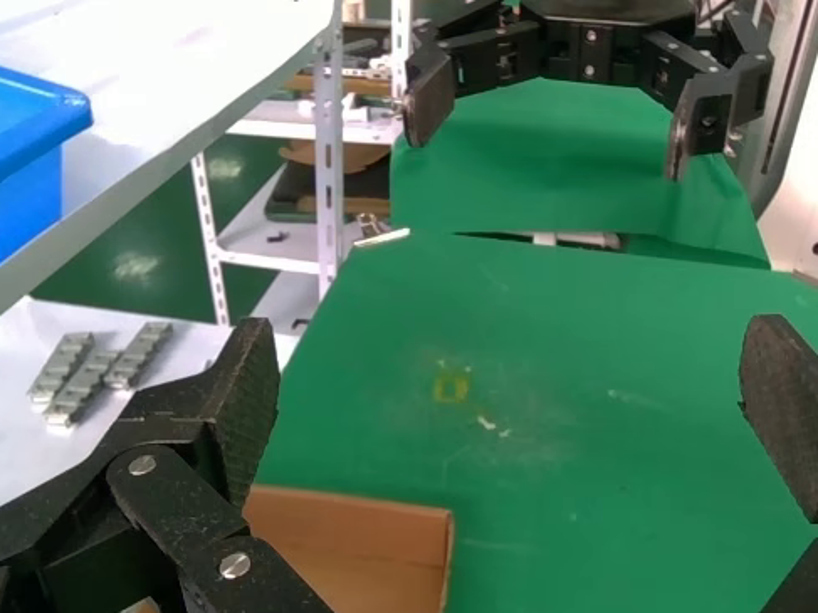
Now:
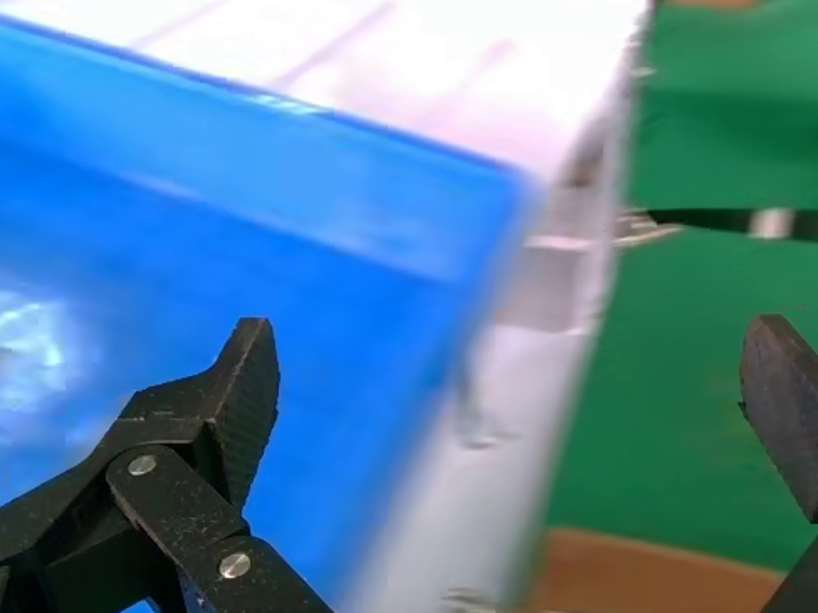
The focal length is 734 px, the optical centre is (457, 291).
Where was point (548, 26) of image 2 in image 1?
[226, 20]
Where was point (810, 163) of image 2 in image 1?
[567, 189]
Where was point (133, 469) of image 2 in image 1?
on the gripper
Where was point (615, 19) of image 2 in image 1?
[299, 20]
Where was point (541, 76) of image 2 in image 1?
[200, 57]
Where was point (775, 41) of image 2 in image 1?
[536, 81]
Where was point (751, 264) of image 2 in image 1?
[469, 260]
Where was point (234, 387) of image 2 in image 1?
on the gripper
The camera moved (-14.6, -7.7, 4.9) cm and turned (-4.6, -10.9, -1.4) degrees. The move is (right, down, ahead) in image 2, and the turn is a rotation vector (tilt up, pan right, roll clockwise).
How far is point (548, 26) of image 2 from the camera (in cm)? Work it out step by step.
Match in image 1: (226, 20)
Lens distortion: small
Corrected for the turn = (226, 20) rotated by (4.6, 10.9, 1.4) degrees = (375, -41)
Disparity in x = 375 − 548 = -173 px
Pixels from centre = 375 − 457 = -82 px
Depth = (focal length × move right − pixels from centre × move ahead) / disparity = (734 × (-14.6) − (-82) × 4.9) / (-173) = (-10716.4 − (-401.8)) / (-173) = -10314.6 / (-173) = 59.6 cm
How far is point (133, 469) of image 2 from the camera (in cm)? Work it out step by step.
Match in image 1: it moves with the camera, so can't triangulate
Depth ≈ 10.6 cm
